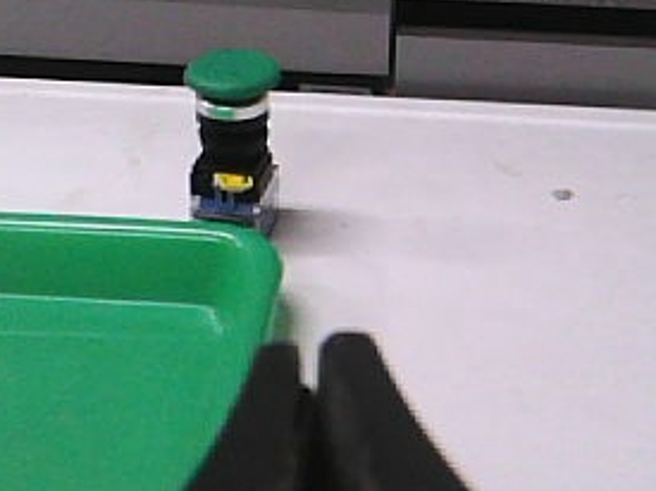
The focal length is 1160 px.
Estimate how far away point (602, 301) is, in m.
0.445
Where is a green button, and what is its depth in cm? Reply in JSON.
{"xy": [225, 75], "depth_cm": 45.5}
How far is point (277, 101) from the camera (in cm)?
60.6
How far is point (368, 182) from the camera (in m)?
0.528
